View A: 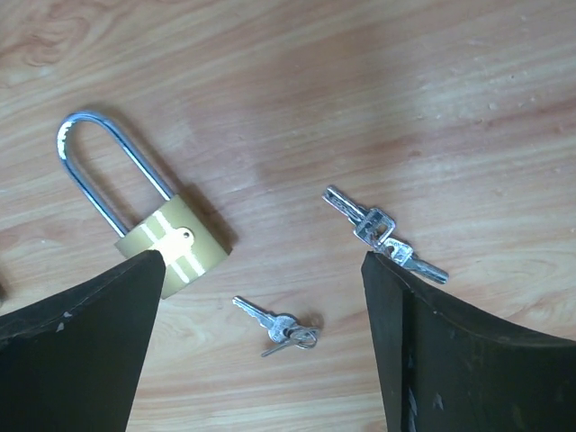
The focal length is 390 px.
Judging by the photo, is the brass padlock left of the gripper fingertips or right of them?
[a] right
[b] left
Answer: [b] left
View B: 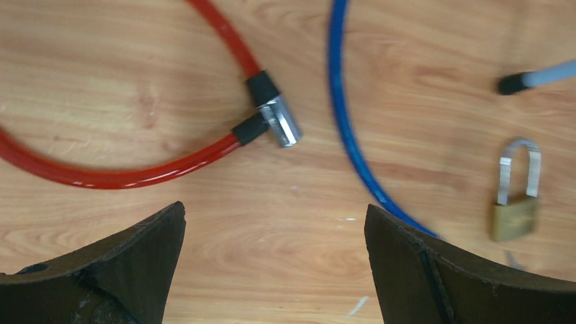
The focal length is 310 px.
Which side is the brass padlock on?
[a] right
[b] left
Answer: [a] right
